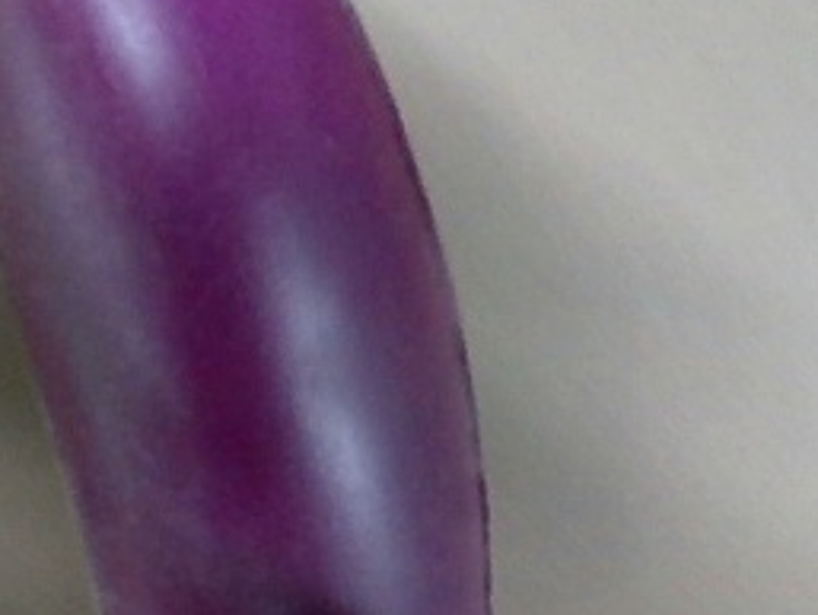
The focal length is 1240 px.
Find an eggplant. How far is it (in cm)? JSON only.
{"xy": [176, 122], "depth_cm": 8.8}
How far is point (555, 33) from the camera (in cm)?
14.6
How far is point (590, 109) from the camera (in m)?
0.149
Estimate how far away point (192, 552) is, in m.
0.101
